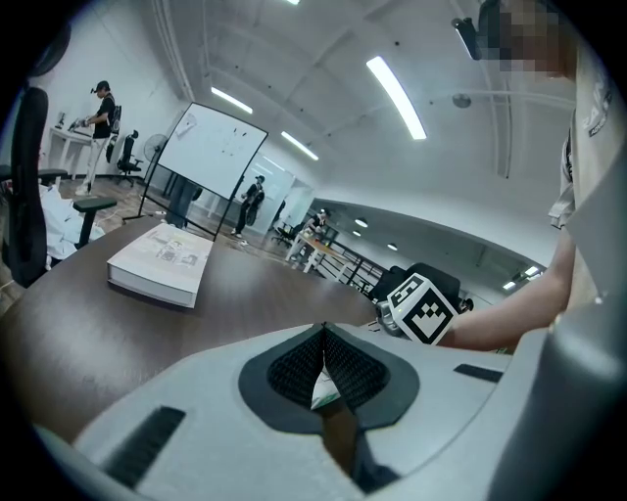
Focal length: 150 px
Pixel [294, 175] from pixel [206, 250], distance (metres)?
5.15
What's the depth to pixel [206, 250] (metres)?
0.34
Taking 6.9 metres as the threshold, is pixel [294, 175] beyond it from the camera?
no
